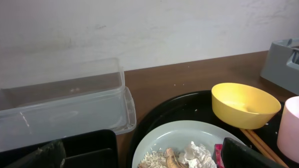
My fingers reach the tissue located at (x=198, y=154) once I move 9 cm right, 14 cm down and 12 cm forward.
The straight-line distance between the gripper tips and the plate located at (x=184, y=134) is 24 cm.
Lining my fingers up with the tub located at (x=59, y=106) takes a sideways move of 15 cm left.
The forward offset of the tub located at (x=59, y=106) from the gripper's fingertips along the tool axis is 17 cm.
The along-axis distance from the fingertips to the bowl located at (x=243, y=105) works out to 24 cm.
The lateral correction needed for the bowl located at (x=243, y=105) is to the right.
